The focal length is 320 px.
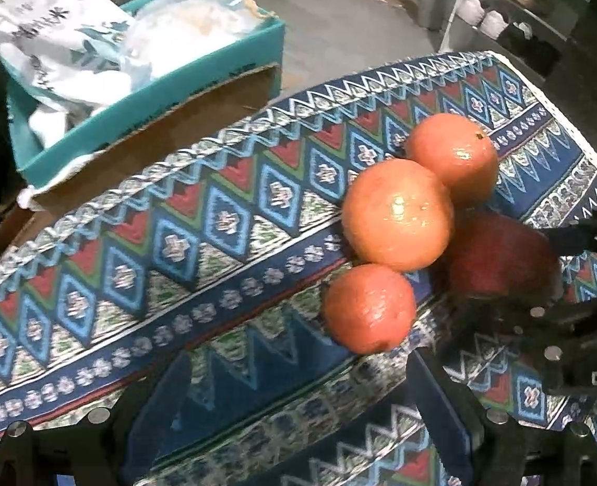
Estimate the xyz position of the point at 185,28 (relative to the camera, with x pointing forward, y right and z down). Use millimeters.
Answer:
(310, -136, -265)

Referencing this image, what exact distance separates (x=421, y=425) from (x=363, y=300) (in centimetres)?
8.8

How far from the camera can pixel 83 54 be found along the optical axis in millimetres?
264

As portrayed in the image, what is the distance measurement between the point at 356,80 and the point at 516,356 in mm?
240

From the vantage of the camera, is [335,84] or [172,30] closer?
[335,84]

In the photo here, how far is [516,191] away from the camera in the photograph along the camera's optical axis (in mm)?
226

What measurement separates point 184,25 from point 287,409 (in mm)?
409

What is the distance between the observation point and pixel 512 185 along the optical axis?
228 mm

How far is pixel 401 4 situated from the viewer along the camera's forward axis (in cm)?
115.8

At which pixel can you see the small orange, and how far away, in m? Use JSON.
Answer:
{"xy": [369, 308], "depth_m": 0.142}

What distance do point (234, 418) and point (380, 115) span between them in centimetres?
23.0

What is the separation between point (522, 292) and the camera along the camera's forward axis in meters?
0.129

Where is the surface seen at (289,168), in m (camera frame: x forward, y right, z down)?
(0.201, -0.005, -0.048)

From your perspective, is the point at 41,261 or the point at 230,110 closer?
the point at 41,261

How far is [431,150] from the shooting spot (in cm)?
17.8

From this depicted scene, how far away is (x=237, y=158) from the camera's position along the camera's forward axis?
19.1 cm

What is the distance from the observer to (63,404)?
0.427 ft

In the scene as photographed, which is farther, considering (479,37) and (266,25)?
(479,37)
